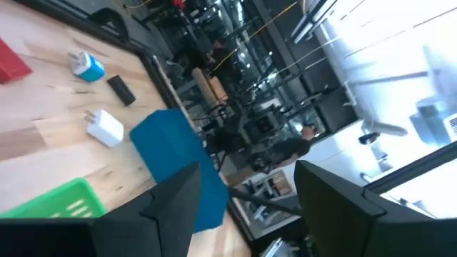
If you covered the half of the photo that doesn't show the red block at pixel (15,70), which half would stay visible, right or left?
A. left
B. right
A
Swiping the red block at pixel (15,70) away from the gripper: left or right, from the camera's view?
A. left
B. right
A
